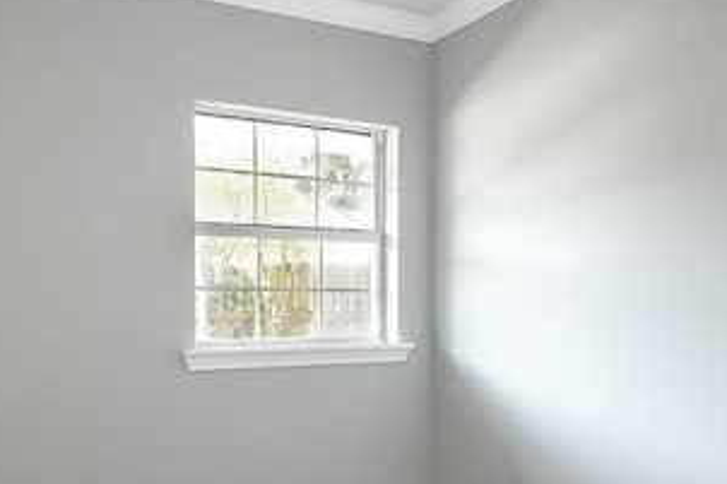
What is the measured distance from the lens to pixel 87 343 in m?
2.27

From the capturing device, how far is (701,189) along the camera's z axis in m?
2.09

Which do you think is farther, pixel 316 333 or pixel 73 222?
pixel 316 333

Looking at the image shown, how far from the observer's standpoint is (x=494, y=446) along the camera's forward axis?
8.86 feet

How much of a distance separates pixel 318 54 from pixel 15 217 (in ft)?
4.40

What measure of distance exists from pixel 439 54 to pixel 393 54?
0.21m

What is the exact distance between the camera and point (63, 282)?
88.6 inches

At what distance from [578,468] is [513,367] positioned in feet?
1.42

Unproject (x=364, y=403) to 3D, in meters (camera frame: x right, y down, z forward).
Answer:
(0.00, 0.67, 2.84)

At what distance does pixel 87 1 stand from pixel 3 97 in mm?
455

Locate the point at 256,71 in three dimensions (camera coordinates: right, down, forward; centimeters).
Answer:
(-42, -64, 270)

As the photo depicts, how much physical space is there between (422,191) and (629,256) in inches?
40.9

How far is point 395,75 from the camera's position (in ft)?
10.0

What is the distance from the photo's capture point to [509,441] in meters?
2.64

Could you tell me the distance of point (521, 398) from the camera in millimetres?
2597

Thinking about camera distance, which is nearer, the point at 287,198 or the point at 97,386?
the point at 97,386

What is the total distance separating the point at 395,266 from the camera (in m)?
3.01

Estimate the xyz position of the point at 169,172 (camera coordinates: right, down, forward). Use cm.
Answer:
(-71, -25, 248)

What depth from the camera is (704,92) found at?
2105 mm

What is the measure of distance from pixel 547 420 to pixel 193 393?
4.16 ft

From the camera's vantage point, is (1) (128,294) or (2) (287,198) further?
(2) (287,198)
